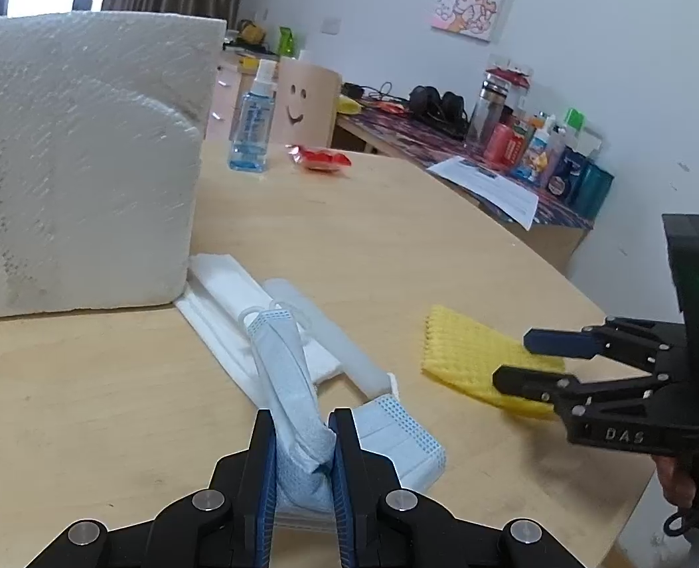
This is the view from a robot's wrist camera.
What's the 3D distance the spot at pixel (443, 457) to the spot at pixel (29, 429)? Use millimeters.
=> 178 millimeters
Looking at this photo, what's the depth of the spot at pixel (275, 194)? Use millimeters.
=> 401 millimeters
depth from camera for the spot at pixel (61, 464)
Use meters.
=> 0.125 meters
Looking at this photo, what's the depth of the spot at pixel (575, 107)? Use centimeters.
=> 97.7 centimeters
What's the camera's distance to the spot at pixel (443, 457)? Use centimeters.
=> 14.8 centimeters
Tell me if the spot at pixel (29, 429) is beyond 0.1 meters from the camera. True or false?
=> true
